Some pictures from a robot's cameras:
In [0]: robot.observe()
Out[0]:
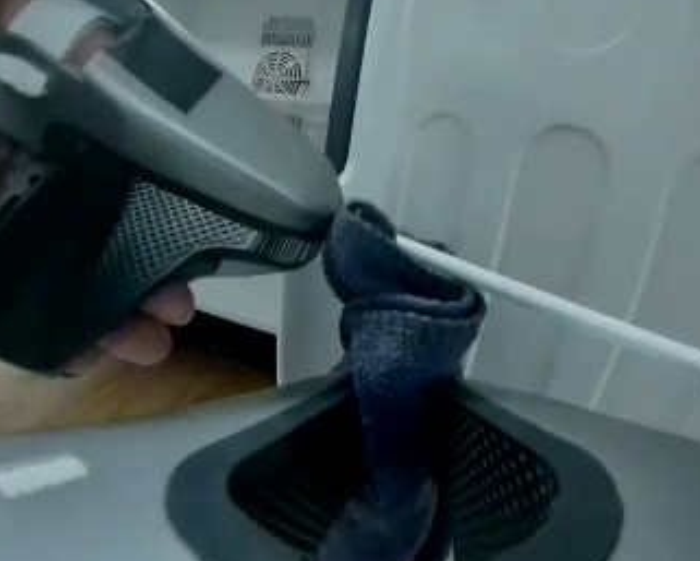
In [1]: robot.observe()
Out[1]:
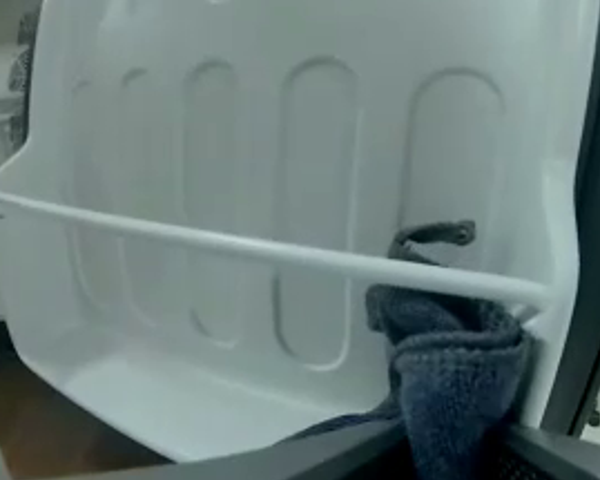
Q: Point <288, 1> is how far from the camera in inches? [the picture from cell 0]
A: 15.2
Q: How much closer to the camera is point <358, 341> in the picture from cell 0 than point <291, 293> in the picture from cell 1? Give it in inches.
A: 2.7
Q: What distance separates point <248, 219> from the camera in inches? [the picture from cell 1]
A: 6.7
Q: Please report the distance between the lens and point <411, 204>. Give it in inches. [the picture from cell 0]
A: 6.7
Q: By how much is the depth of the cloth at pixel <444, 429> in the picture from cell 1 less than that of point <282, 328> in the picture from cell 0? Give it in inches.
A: 3.9
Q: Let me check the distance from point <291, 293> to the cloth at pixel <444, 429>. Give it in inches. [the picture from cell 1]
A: 4.0
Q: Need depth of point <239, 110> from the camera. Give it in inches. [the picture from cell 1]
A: 6.4
